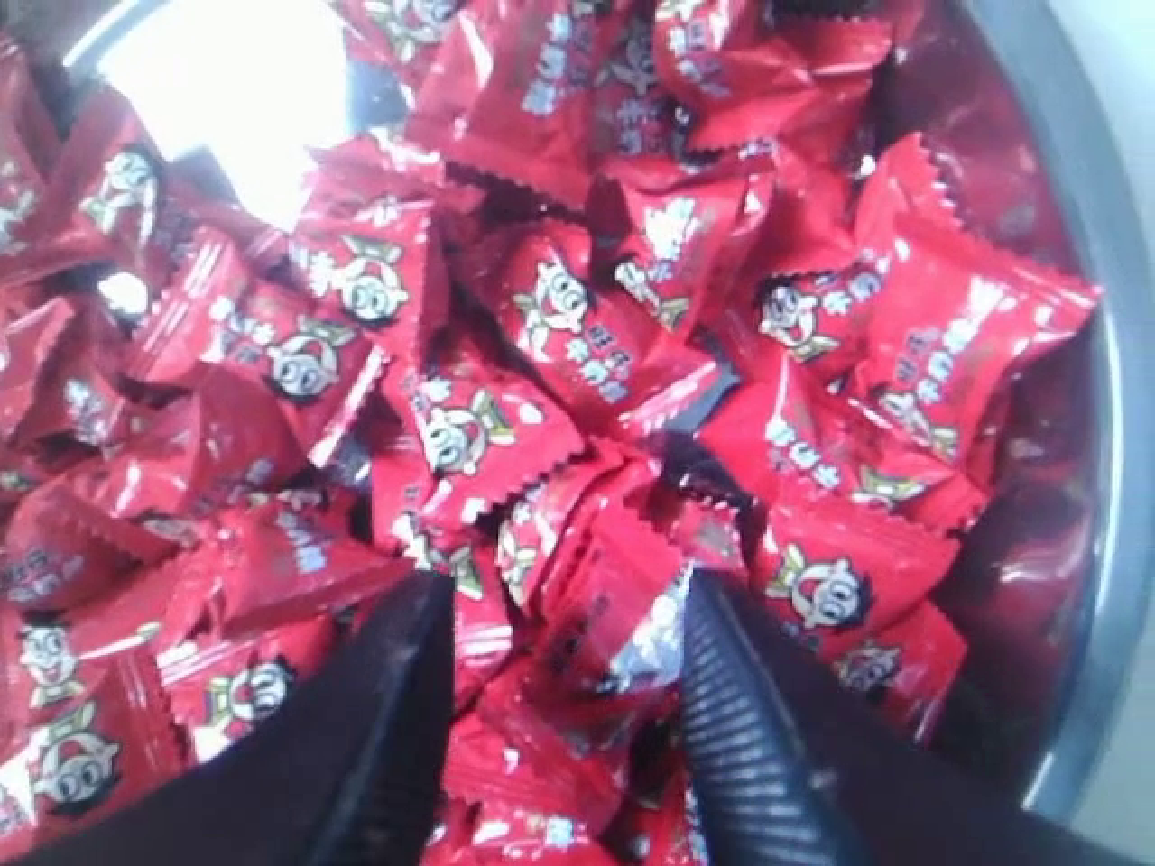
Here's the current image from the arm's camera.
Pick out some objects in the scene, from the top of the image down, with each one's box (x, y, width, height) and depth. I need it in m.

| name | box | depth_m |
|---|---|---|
| metal bowl | [67, 0, 1088, 819] | 0.127 |
| red wrapped candy | [408, 0, 206, 209] | 0.131 |
| red wrapped candy | [655, 0, 237, 164] | 0.128 |
| red wrapped candy | [590, 4, 83, 155] | 0.144 |
| red wrapped candy | [605, 171, 142, 165] | 0.137 |
| red wrapped candy | [848, 215, 253, 250] | 0.126 |
| red wrapped candy | [473, 222, 243, 207] | 0.147 |
| red wrapped candy | [130, 229, 256, 236] | 0.154 |
| red wrapped candy | [384, 337, 199, 186] | 0.145 |
| red wrapped candy | [698, 346, 289, 183] | 0.143 |
| red wrapped candy | [69, 368, 236, 159] | 0.151 |
| red wrapped candy | [0, 478, 175, 132] | 0.157 |
| red wrapped candy | [751, 482, 207, 178] | 0.142 |
| red wrapped candy | [191, 491, 220, 144] | 0.137 |
| red wrapped candy | [0, 559, 215, 164] | 0.158 |
| red wrapped candy | [834, 603, 132, 140] | 0.137 |
| red wrapped candy | [161, 617, 175, 146] | 0.145 |
| red wrapped candy | [0, 650, 184, 194] | 0.150 |

